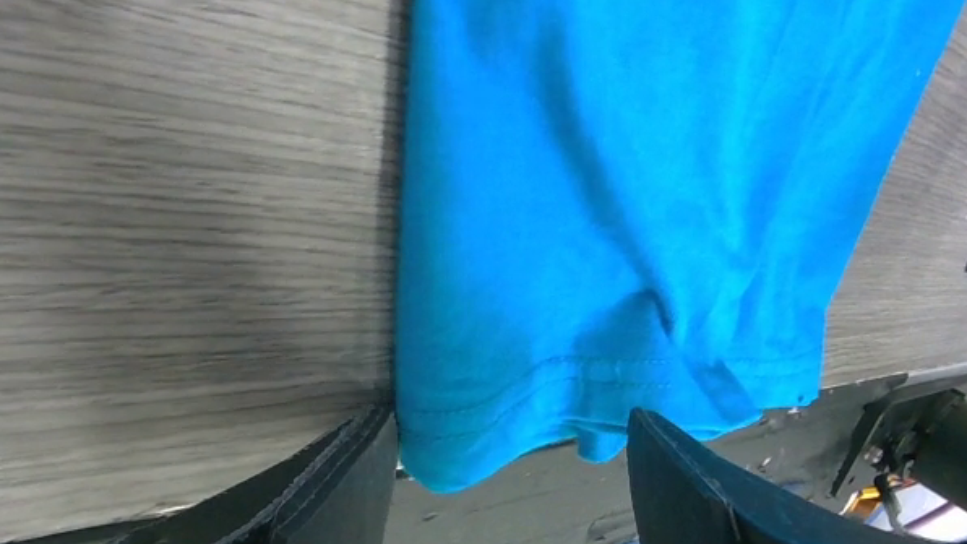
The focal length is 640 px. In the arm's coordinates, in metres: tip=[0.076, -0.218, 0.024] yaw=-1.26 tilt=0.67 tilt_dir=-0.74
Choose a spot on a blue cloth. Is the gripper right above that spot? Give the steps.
Blue cloth: at (651, 140)
Spot straight below the gripper: (491, 411)
Error right in the picture: about 0.051 m
Error up in the picture: about 0.055 m
Picture right, in the arm's axes = (cos(yaw), sin(yaw)) = (cos(-1.26), sin(-1.26)) = (0.306, -0.952)
Picture up, in the arm's axes = (-sin(yaw), cos(yaw)) = (0.952, 0.306)
Move = error right * picture right + error up * picture up = 0.051 * (0.306, -0.952) + 0.055 * (0.952, 0.306) = (0.068, -0.032) m
Goal = tip + move = (0.076, -0.218) + (0.068, -0.032) = (0.144, -0.250) m
Distance to move = sqrt(0.068^2 + (-0.032)^2) = 0.075 m
Lined up (within 0.02 m)? 0.075 >= 0.02, so no
